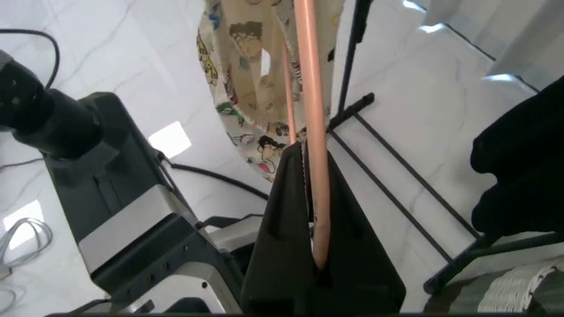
**Question:** Depth of the surface at (76, 40) from the viewer?
**Answer:** 1.62 m

**Question:** How far is the surface at (112, 53) from the surface at (76, 40)?
**Answer:** 0.28 m

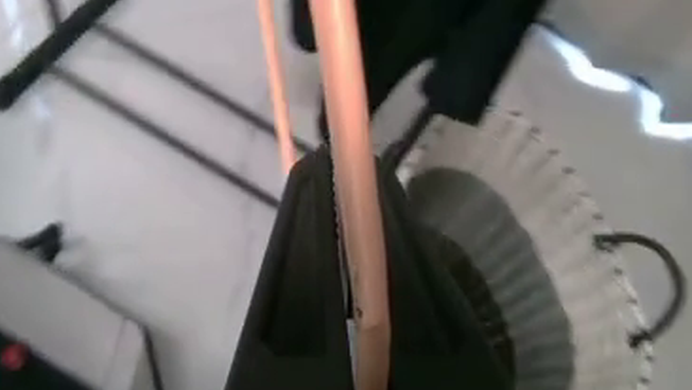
**Question:** Depth of the surface at (256, 59) from the viewer?
**Answer:** 1.34 m

**Question:** How far is the surface at (672, 137) from the surface at (619, 296)?
**Answer:** 0.95 m

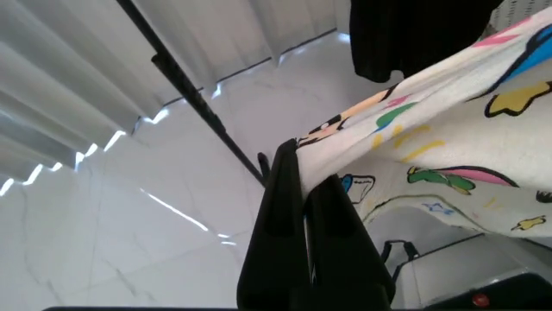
**Question:** Depth of the surface at (221, 30) from the viewer?
**Answer:** 1.35 m

**Question:** How far is the surface at (170, 284) from the surface at (147, 206)?
**Answer:** 0.40 m

